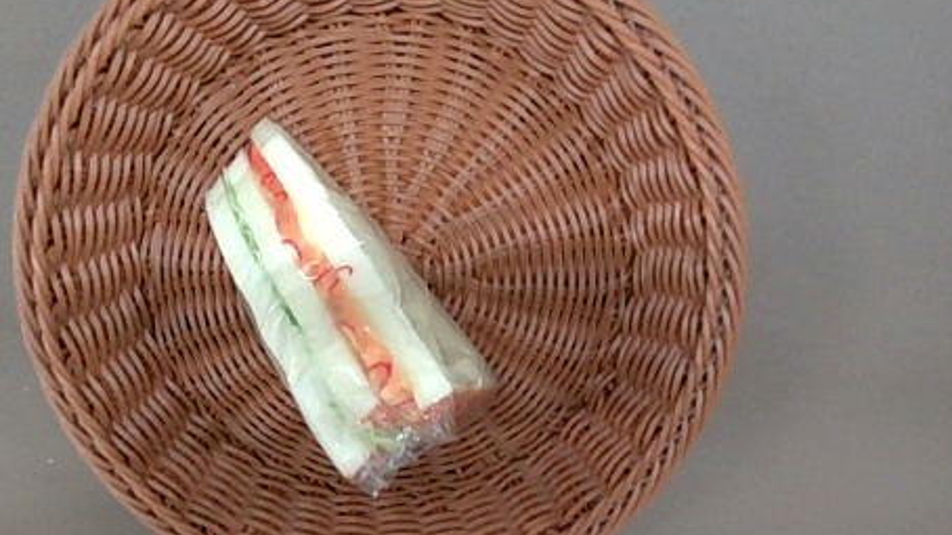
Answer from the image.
- how far away is the sandwich at pixel (x=344, y=305) from the camera in this shot
Use centimetres. Leave out the unit.
= 28.1
- how far away is the basket at pixel (x=607, y=170) from the camera in this shot
Use centimetres. Leave out the unit.
= 35.4
- I'd like to know the width of the sandwich at pixel (x=344, y=305). Use centimetres. Leave out the unit.
= 5.8
- What's the 3D distance the sandwich at pixel (x=344, y=305) to the basket at pixel (x=607, y=170)? Use centimetres. Leave out the unit.
= 14.3
